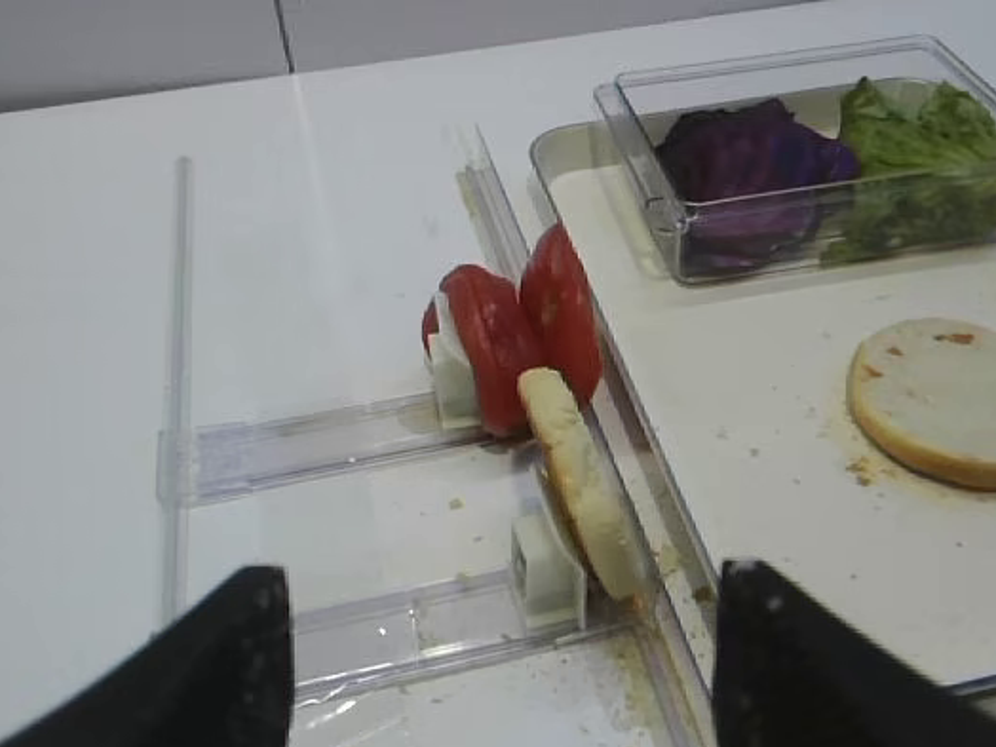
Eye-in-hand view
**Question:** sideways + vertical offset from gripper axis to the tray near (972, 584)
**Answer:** 7 inches right, then 4 inches down

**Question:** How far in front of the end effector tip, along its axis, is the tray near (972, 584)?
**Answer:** 8 inches

